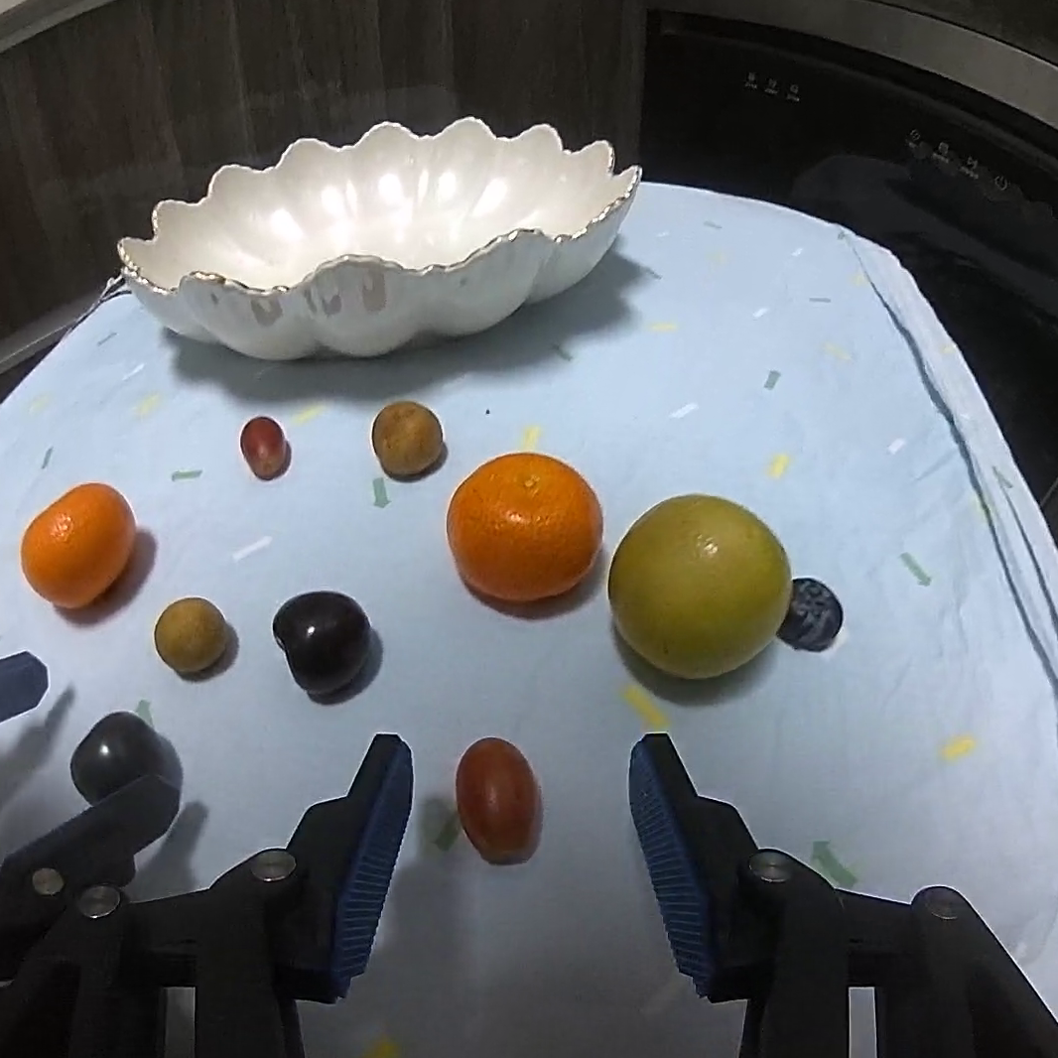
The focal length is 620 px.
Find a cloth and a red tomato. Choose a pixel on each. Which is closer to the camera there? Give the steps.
Cloth: pixel (745, 350), depth ≈ 26.7 cm
Red tomato: pixel (497, 790), depth ≈ 13.2 cm
Compare the depths: 13.2 < 26.7
Closer to the camera: red tomato
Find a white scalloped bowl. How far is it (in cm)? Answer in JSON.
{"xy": [519, 207], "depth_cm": 34.2}
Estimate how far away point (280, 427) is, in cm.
22.5
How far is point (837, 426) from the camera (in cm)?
23.1
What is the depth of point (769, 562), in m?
0.138
